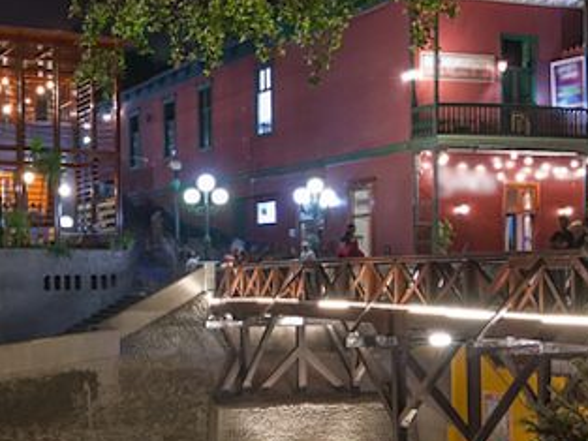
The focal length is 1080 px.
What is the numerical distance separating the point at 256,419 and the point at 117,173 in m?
13.8

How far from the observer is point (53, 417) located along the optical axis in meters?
21.9

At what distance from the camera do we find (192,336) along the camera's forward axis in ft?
77.5

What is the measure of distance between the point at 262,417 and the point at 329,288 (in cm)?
506

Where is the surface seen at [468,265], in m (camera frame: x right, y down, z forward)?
(2.30, 0.60, 14.46)

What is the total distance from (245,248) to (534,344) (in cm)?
1724

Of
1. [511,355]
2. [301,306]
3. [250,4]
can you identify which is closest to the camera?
[250,4]

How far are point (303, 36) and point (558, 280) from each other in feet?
16.6

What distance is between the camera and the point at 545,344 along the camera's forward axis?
14535mm

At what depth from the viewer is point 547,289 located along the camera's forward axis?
508 inches

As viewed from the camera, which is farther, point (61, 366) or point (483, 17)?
point (483, 17)

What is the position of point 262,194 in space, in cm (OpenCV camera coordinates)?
(-99, -80, 3289)

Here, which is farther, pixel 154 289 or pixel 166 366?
pixel 154 289

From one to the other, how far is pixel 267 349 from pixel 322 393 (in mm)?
1610

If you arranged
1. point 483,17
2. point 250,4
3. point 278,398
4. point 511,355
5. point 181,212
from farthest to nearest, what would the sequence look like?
point 181,212 → point 483,17 → point 278,398 → point 511,355 → point 250,4

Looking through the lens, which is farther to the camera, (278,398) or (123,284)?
(123,284)

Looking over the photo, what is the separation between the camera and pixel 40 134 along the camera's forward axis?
3467cm

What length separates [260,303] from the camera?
2131cm

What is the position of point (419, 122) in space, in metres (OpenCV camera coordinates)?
(2.97, -2.32, 26.11)

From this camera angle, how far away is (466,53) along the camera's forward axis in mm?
26880

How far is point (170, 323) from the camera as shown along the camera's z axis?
23.5 m

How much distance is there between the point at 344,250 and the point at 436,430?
4859 millimetres

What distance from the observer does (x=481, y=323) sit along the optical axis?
14.0 metres
